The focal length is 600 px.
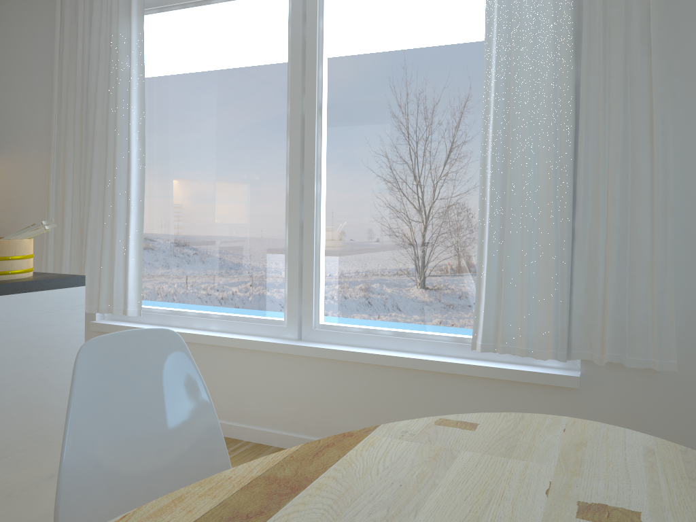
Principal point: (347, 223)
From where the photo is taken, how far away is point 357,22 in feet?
9.92

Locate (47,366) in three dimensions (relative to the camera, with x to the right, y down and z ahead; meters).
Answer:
(-1.05, 0.50, 2.11)

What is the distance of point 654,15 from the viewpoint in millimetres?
2325

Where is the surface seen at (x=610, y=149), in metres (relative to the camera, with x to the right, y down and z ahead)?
(1.04, -0.29, 2.39)

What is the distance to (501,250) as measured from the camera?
258 cm

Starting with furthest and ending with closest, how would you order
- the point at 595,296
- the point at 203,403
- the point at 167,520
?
the point at 595,296 > the point at 203,403 > the point at 167,520

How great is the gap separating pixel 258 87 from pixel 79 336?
1.63m

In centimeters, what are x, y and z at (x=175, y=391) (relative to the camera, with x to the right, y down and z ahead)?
(-42, 42, 148)

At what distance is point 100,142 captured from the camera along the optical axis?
3.49 meters

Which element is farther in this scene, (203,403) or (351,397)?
(351,397)

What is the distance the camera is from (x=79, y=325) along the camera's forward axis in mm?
2234

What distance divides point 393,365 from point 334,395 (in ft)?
1.26

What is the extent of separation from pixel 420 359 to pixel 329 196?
93 cm

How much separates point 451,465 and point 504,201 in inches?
65.4

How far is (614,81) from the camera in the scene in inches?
93.9

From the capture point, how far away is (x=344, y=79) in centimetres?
305

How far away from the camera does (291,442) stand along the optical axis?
3.06 m

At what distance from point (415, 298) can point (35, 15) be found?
3.03 meters

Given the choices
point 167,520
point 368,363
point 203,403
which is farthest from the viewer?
point 368,363

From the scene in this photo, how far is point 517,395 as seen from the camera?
2.61 m

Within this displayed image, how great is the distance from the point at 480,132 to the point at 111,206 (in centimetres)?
210

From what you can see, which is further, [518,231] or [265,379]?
[265,379]
